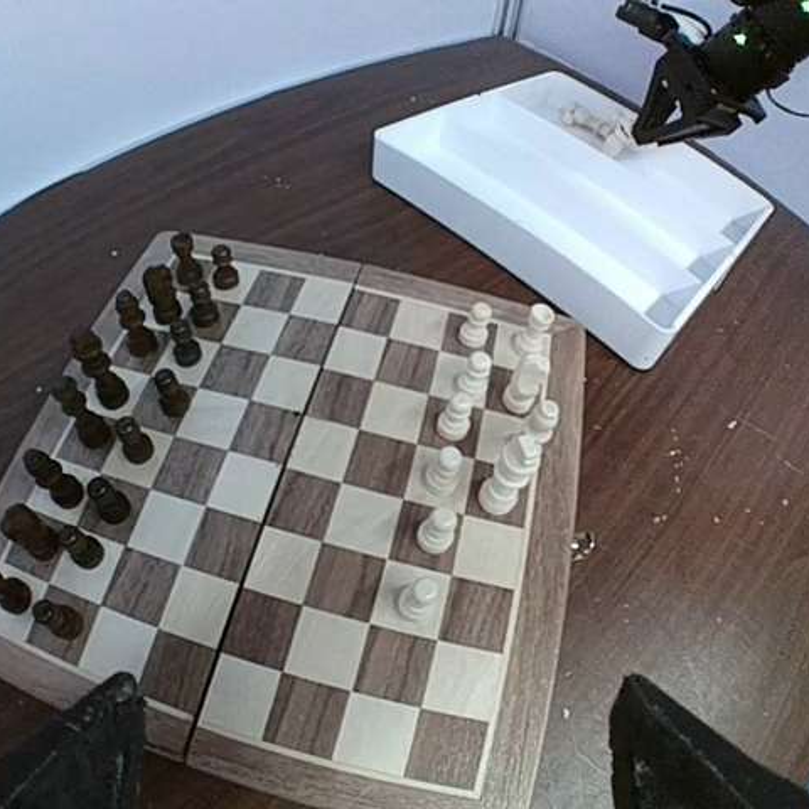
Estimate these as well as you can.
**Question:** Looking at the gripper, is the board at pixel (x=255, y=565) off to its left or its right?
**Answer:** Left.

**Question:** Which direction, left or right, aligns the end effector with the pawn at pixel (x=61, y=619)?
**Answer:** Left.

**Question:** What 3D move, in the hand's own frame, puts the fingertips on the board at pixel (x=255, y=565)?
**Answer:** Left: 5.5 cm, down: 7.1 cm, forward: 13.1 cm.

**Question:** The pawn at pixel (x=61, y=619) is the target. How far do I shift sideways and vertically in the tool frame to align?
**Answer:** Left: 13.5 cm, down: 7.5 cm.

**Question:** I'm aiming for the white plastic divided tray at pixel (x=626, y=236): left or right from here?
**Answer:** Right.

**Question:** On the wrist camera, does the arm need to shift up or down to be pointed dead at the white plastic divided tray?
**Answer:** Up.

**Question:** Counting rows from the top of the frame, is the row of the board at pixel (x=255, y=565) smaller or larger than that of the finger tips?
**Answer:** Smaller.

